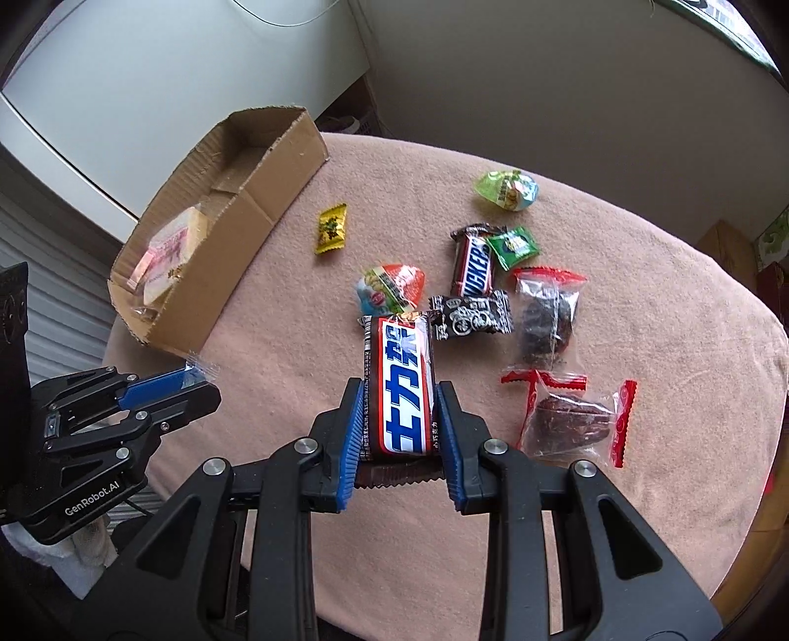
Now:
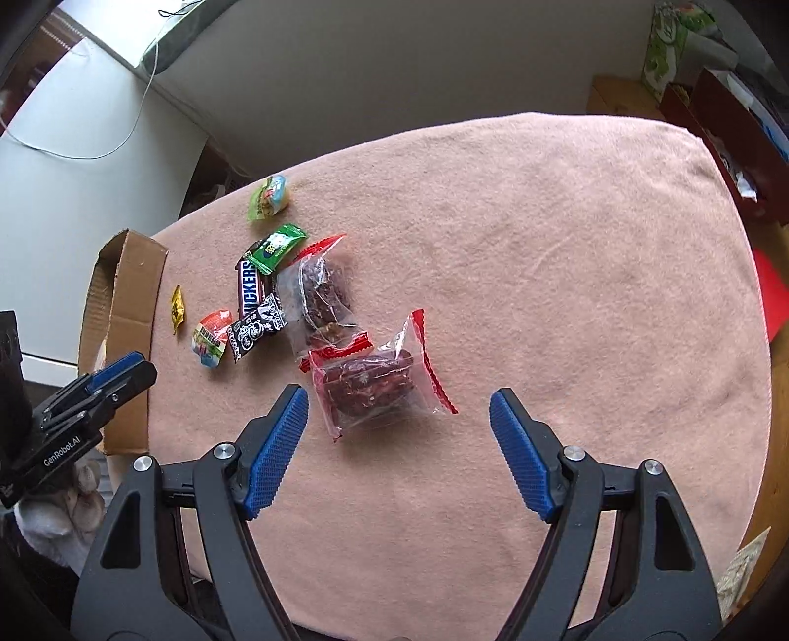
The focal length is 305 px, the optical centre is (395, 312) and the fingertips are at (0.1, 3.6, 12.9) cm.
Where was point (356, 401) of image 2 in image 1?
[568, 434]
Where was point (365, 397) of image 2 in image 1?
[577, 434]
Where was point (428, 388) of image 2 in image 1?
[610, 442]
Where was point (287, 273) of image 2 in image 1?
[536, 285]
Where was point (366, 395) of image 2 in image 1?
[578, 433]
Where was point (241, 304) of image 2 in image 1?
[462, 281]
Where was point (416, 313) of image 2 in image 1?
[629, 383]
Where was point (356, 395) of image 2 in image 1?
[572, 430]
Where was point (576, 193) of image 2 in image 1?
[720, 342]
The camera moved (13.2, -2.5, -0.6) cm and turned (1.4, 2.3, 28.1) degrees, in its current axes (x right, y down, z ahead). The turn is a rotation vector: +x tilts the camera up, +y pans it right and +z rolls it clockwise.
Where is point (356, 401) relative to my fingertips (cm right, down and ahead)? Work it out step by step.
Match in image 1: (568, 434)
Lens distortion: too large to triangulate
Depth by eye ≈ 14.8 cm
Right of the camera ≈ -2.0 cm
Down from the camera ≈ 4.5 cm
Offset = (right, down, depth) - fingertips = (-2.0, 4.5, 14.8) - (0.1, 3.6, 12.9) = (-2.1, 0.9, 1.9) cm
Is that point where the fingertips would close? no
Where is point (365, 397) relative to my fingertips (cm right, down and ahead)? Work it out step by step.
Match in image 1: (577, 434)
Lens distortion: too large to triangulate
Depth by eye ≈ 14.7 cm
Right of the camera = (x - centre x) · depth / focal length = (365 - 395) · 14.7 / 305 = -1.4 cm
Down from the camera = (y - centre y) · depth / focal length = (397 - 312) · 14.7 / 305 = 4.1 cm
Offset = (right, down, depth) - fingertips = (-1.4, 4.1, 14.7) - (0.1, 3.6, 12.9) = (-1.5, 0.5, 1.8) cm
Is that point where the fingertips would close? no
